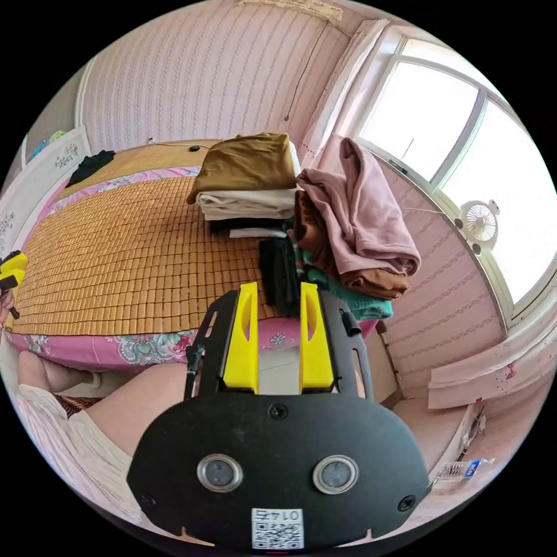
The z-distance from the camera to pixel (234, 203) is 36.3cm.
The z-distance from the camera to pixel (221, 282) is 43.9cm.
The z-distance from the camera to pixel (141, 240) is 43.3cm.
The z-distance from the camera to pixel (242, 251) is 51.6cm.
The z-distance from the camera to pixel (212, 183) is 33.1cm.
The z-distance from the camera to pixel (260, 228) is 49.2cm.
